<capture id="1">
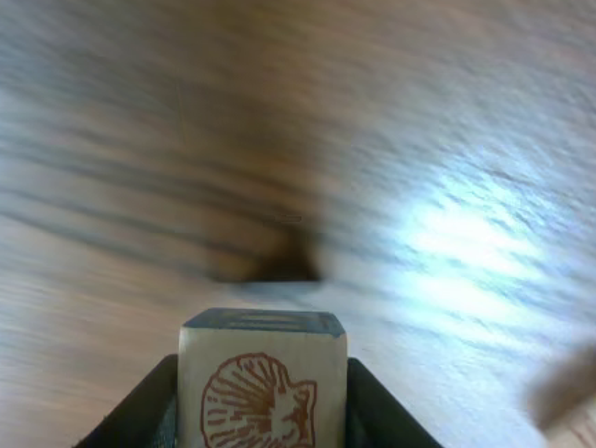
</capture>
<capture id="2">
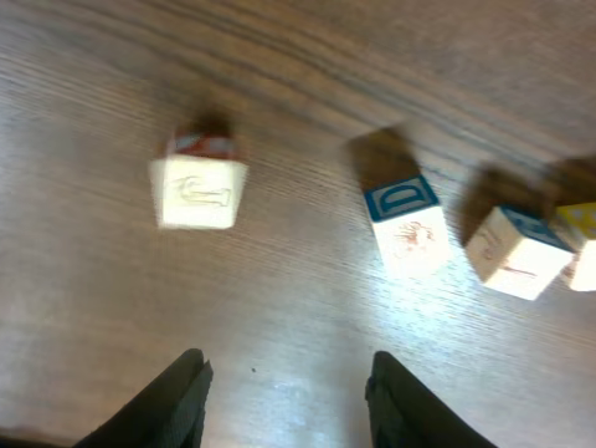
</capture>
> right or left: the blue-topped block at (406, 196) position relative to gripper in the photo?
Right
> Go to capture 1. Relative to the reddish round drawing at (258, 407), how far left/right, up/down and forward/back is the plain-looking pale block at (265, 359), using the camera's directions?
Right: 0.0 in; up: 0.3 in; forward: 0.0 in
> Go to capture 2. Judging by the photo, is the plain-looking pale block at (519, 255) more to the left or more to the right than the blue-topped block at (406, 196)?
Right
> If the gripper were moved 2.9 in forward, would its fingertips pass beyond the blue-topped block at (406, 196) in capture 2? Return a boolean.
False
